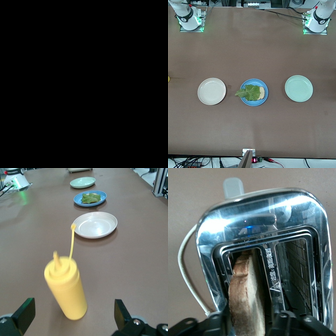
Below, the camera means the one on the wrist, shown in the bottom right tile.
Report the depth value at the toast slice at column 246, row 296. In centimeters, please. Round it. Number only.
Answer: 12
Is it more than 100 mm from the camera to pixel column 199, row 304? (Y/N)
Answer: Y.
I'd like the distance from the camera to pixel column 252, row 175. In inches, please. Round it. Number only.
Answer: 11
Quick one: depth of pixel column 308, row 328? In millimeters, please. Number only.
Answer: 99
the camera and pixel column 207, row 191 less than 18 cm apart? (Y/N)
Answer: N.
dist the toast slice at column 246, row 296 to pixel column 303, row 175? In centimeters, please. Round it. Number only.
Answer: 30
